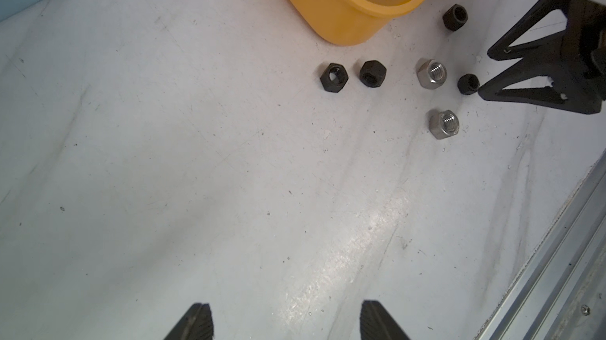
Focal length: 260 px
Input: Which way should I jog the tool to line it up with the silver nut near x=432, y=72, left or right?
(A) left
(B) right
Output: B
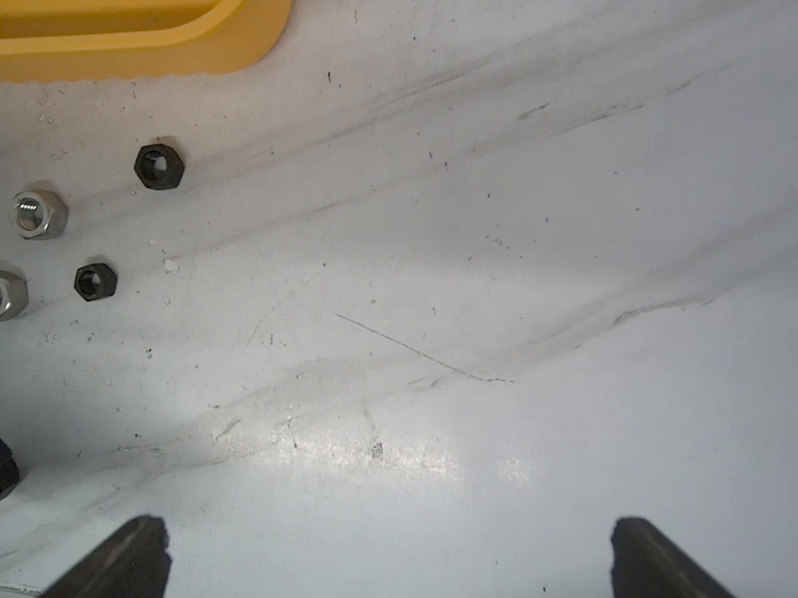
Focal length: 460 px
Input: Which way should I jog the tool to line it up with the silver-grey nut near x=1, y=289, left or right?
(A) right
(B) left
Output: B
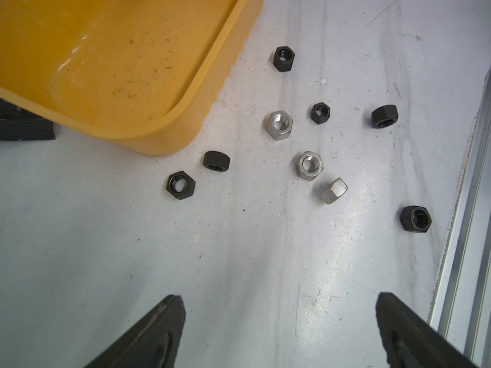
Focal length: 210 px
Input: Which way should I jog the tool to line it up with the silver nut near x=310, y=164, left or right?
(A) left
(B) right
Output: B
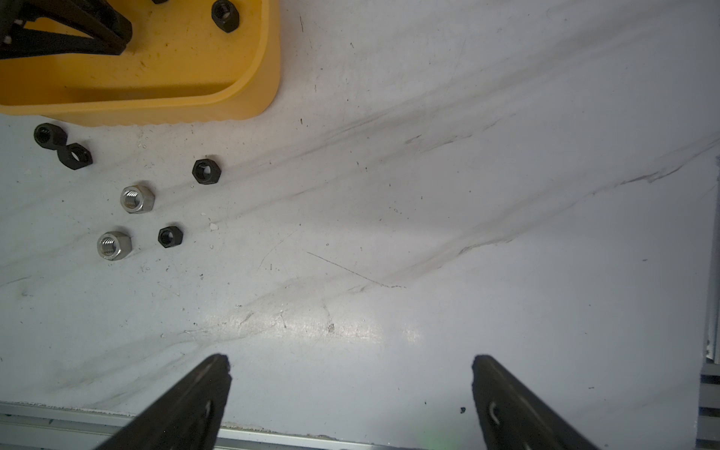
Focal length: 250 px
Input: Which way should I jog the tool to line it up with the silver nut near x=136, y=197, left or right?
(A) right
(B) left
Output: B
